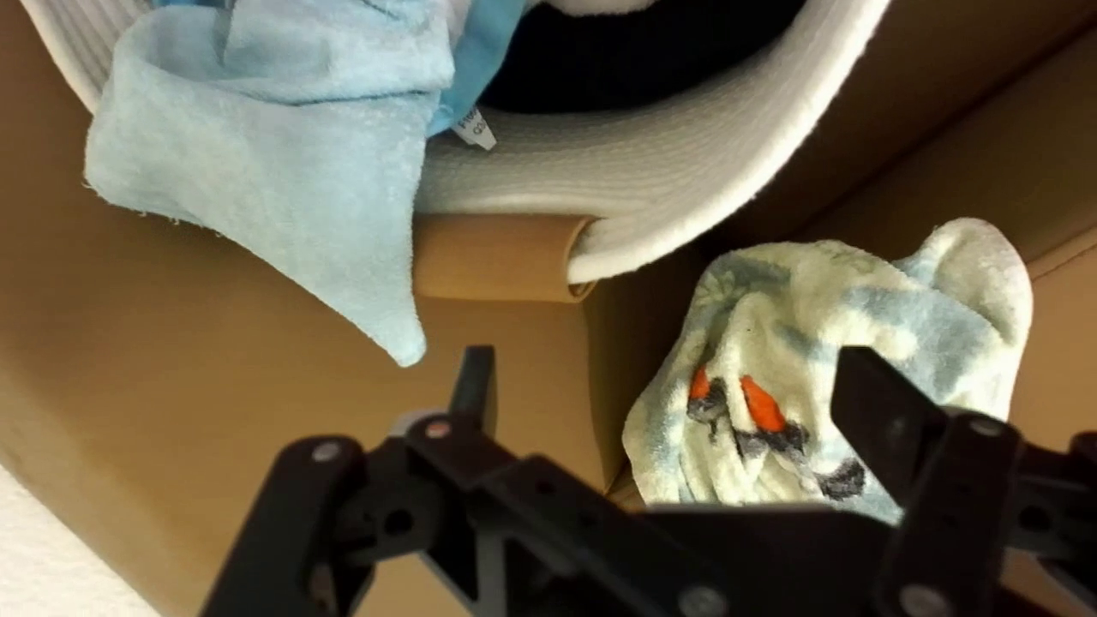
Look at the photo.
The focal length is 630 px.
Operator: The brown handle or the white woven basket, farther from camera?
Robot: The brown handle.
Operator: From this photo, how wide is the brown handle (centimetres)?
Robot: 3.4 cm.
